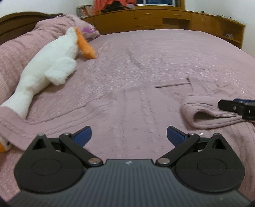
closer: the large white plush goose at (50,63) or the wide bed at (143,52): large white plush goose
depth of the long wooden cabinet at (159,20) (meters): 1.886
sensor-to-pixel (114,140) distance (meters): 0.234
pixel (98,49) depth (meters): 0.775
